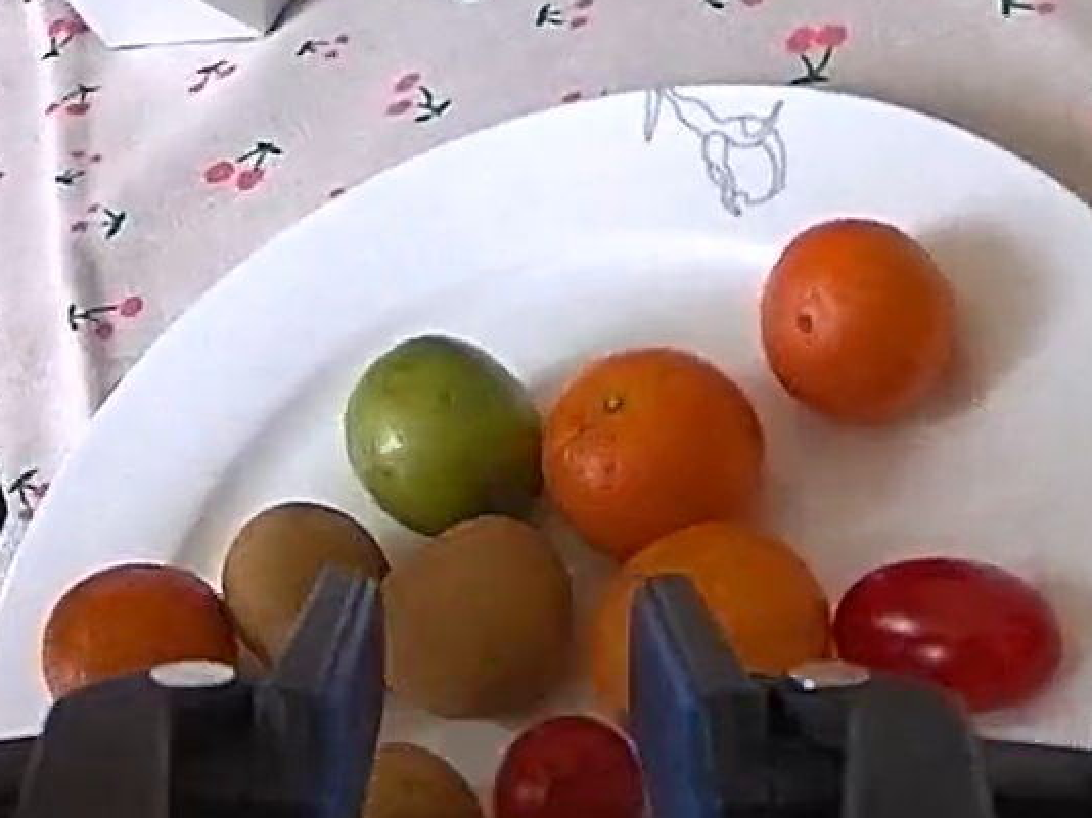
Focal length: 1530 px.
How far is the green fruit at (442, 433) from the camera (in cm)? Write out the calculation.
Real size ~ 3.0 cm
Edges: (347, 451), (538, 416)
Size in pixels = sqrt((538 - 347)**2 + (451 - 416)**2) = 194 px
Depth = focal length * real size / size in pixels = 1530 * 3.0 / 194 = 23.7 cm
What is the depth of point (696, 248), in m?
0.260
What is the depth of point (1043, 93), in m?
0.263
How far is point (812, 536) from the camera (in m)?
0.219
